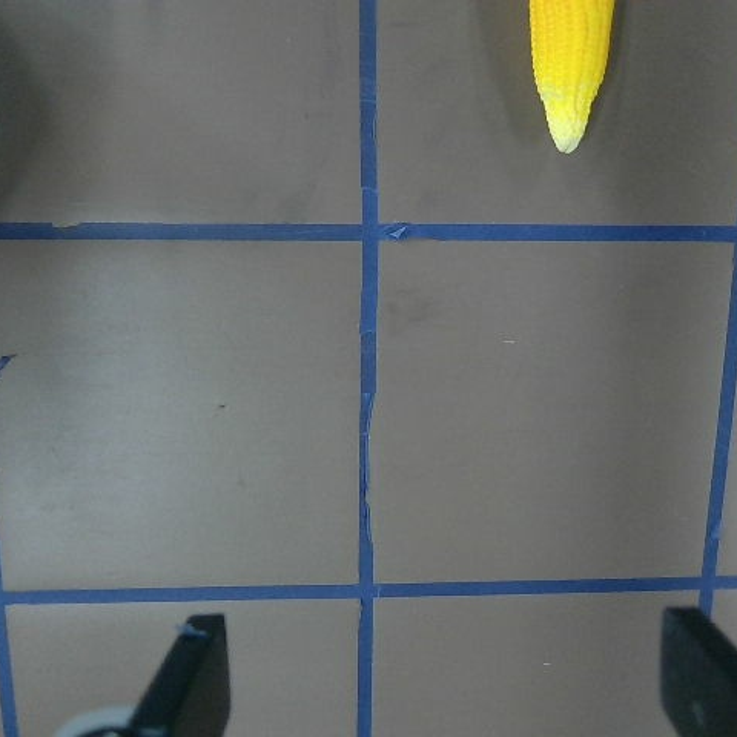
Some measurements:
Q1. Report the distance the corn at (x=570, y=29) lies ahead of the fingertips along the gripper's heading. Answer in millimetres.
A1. 249 mm.

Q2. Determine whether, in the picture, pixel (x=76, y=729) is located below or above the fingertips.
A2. Below.

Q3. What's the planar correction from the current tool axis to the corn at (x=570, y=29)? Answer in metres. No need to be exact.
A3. Right 0.09 m, up 0.21 m.

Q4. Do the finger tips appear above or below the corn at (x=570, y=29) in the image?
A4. Below.

